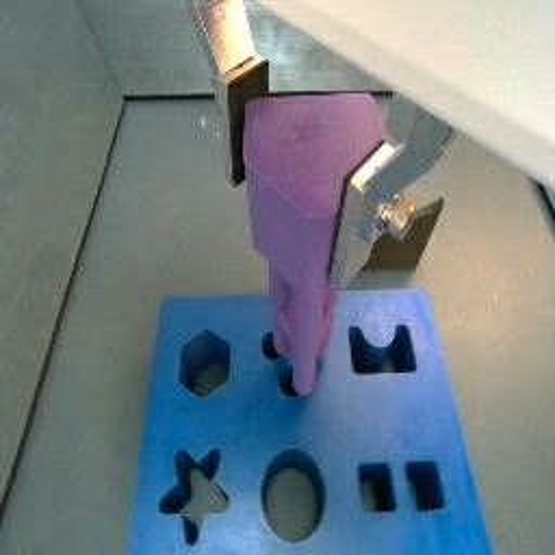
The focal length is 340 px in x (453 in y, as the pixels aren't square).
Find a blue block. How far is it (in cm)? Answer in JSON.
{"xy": [397, 432], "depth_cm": 24.0}
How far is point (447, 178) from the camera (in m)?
0.42
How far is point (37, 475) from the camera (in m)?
0.28
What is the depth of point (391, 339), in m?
0.27
